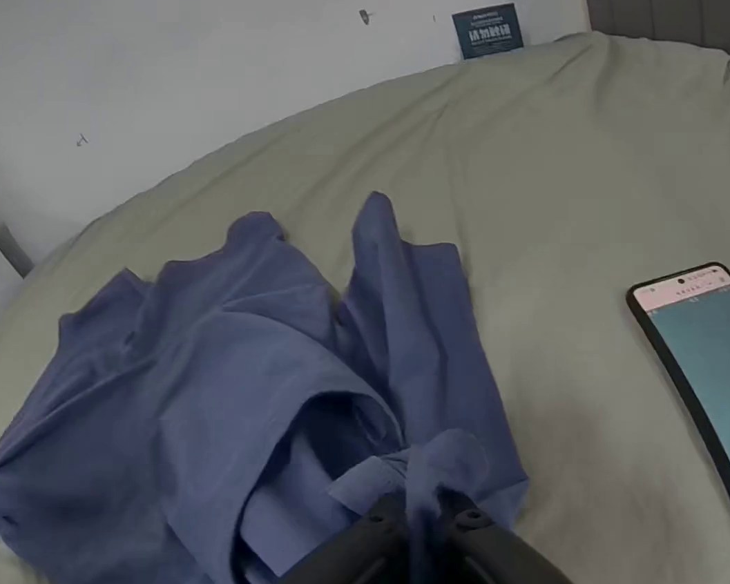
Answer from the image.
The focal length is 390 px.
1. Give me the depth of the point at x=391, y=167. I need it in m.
It's about 0.430 metres away.
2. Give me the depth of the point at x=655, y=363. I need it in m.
It's about 0.167 metres away.
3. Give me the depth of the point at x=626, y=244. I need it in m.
It's about 0.230 metres away.
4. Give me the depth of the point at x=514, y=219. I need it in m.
It's about 0.289 metres away.
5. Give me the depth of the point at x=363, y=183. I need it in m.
It's about 0.424 metres away.
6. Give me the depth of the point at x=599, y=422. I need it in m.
It's about 0.159 metres away.
